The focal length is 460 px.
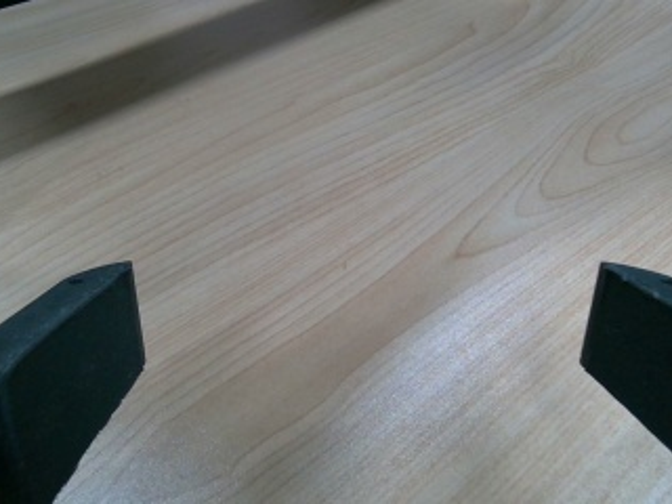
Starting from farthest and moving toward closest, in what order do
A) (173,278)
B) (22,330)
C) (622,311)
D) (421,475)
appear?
(173,278) > (421,475) > (622,311) > (22,330)

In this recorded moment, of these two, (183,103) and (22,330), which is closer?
(22,330)

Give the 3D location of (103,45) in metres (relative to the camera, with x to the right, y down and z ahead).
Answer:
(-0.172, -0.153, 0.328)

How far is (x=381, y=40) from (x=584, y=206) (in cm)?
18.1

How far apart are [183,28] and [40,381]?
1.130ft

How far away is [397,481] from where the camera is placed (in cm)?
12.5

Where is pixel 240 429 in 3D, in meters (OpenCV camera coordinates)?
(-0.029, 0.054, 0.137)

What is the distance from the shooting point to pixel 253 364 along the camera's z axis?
151mm

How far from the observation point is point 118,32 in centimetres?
34.3

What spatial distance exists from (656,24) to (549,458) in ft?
1.003

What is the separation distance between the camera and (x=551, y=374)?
0.474 feet

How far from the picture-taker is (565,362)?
0.483ft

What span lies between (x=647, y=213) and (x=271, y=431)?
6.69 inches

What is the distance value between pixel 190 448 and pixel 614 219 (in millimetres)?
180

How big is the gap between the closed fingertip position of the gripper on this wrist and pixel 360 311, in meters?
0.052

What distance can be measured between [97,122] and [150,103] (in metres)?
0.032

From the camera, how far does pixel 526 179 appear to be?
0.679 ft

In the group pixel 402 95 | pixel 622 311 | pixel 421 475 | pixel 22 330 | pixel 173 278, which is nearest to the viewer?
pixel 22 330

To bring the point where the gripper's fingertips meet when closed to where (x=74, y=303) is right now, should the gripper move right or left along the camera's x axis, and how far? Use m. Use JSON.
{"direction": "left", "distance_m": 0.046}

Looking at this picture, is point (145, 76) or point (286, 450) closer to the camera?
point (286, 450)

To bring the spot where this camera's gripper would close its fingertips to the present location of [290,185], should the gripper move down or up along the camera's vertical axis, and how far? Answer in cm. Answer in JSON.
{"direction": "up", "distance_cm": 3.8}

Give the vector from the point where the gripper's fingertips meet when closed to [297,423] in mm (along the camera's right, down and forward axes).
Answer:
(-16, 44, 24)

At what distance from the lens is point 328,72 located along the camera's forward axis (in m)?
0.280

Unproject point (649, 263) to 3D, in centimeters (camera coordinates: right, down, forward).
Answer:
(11.5, 0.4, 17.2)

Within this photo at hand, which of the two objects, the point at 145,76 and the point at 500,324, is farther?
the point at 145,76

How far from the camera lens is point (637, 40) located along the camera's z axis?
0.287 m

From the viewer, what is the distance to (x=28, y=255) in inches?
7.39
